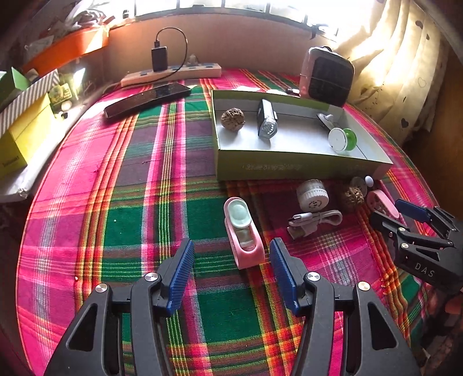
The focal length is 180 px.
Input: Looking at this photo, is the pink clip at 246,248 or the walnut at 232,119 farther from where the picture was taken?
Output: the walnut
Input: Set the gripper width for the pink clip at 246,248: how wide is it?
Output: 0.019 m
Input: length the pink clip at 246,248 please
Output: 0.049 m
